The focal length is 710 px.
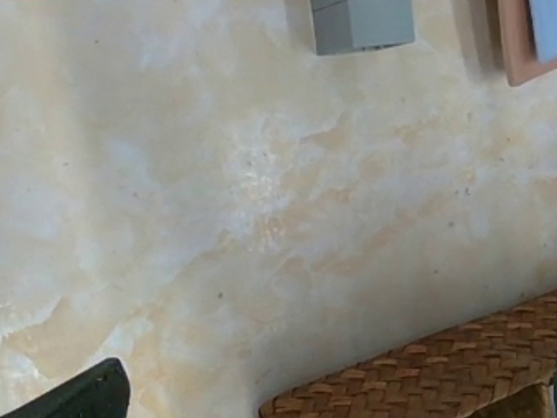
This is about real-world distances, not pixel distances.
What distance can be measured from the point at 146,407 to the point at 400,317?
0.438ft

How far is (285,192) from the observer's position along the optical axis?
1.067 feet

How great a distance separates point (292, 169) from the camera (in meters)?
0.326

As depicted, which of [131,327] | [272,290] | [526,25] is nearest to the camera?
[131,327]

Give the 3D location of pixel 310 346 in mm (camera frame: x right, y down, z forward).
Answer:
(16, 66, 336)

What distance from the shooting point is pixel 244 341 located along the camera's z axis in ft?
1.056

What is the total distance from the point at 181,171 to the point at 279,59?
66mm

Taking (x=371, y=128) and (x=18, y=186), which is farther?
(x=371, y=128)

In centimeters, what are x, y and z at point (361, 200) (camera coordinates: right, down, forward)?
(4.0, -0.4, 34.2)

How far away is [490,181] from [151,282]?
0.614 ft

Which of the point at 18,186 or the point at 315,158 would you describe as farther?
the point at 315,158

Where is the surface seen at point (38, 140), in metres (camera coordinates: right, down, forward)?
(-0.090, -0.025, 0.281)

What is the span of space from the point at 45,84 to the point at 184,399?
0.464 ft

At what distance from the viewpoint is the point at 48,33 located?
0.281 metres

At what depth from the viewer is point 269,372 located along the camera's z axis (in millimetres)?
328

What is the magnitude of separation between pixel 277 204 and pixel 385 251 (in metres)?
0.064

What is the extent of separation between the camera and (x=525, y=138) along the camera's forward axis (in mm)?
382

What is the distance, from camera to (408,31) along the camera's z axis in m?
0.309

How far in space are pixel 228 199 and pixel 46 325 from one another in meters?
0.091

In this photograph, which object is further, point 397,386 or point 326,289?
point 326,289

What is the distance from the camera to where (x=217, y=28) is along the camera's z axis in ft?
1.009

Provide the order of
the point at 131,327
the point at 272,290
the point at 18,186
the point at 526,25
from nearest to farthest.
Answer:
the point at 18,186 < the point at 131,327 < the point at 272,290 < the point at 526,25

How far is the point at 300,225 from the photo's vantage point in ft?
1.081
